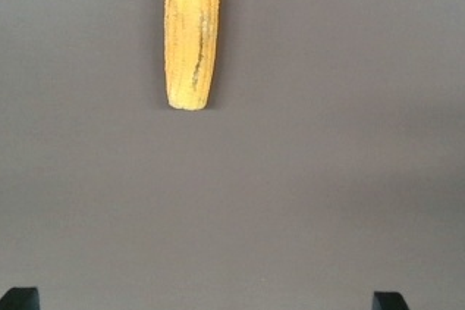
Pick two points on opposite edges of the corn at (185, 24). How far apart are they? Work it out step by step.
True span ≈ 4.8 cm
Opposite edges: (165, 24), (217, 24)
Apparent span = 217 − 165 = 52 px
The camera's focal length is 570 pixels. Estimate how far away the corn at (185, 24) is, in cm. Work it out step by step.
Distance = focal length × true span ÷ apparent span = 570 × 4.8 ÷ 52 = 52.6 cm
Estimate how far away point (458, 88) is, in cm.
56.0
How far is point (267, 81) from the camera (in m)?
0.56
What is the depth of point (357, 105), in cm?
56.7
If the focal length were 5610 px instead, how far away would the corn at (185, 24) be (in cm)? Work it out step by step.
Distance = focal length × true span ÷ apparent span = 5610 × 4.8 ÷ 52 = 517.8 cm
